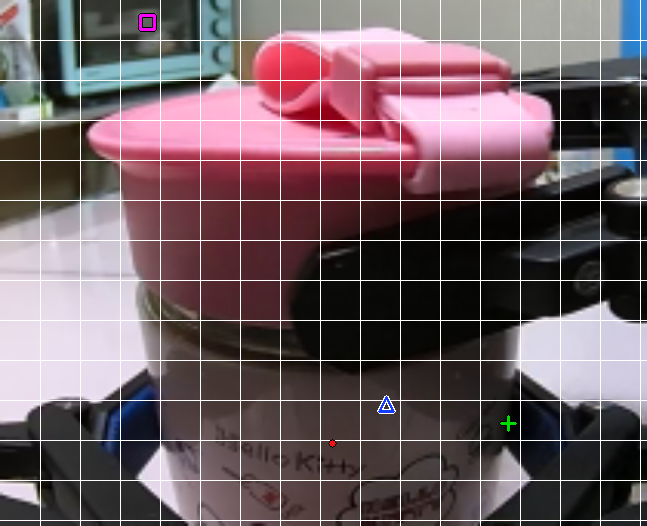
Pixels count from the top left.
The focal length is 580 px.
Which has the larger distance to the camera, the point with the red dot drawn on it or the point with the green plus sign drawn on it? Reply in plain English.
Looks like the point with the green plus sign drawn on it.
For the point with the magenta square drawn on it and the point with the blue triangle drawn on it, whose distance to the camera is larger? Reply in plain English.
The point with the magenta square drawn on it, it's more distant.
